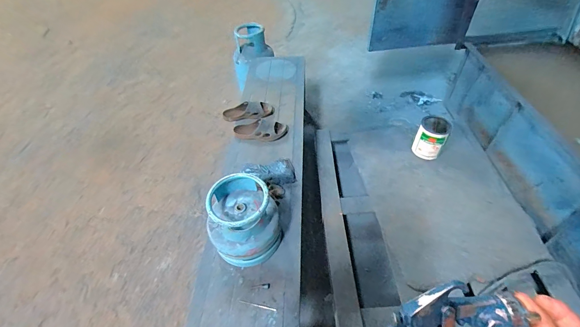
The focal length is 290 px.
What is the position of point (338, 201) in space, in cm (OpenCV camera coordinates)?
(26.6, 20.5, 157.9)

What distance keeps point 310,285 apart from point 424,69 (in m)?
1.748

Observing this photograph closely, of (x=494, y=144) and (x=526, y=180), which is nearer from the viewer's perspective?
(x=526, y=180)

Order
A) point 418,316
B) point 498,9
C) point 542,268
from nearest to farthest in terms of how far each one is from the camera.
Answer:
1. point 418,316
2. point 542,268
3. point 498,9

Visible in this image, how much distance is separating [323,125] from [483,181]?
1016mm

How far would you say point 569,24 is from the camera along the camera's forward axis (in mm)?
1662

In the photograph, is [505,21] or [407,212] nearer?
[407,212]

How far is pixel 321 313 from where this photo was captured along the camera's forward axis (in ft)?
4.421

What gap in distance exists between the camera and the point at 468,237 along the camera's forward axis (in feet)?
4.371

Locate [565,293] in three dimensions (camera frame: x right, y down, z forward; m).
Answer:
(1.185, 0.560, 1.245)

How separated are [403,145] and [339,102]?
66.1 cm

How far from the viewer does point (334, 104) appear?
7.222 feet

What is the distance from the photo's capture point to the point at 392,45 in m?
1.768

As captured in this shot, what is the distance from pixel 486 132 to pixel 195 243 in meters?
1.798

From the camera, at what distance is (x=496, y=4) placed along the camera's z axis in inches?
73.19

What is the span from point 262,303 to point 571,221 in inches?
53.81

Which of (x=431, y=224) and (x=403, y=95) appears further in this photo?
(x=403, y=95)

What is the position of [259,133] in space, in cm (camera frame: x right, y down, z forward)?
(-15.2, -14.6, 141.6)

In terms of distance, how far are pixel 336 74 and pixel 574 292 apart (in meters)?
2.019

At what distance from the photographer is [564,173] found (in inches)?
50.56

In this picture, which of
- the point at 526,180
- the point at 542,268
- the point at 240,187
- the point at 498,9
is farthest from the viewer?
the point at 498,9

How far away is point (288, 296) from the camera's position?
0.968m

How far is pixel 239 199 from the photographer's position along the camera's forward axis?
1024 millimetres
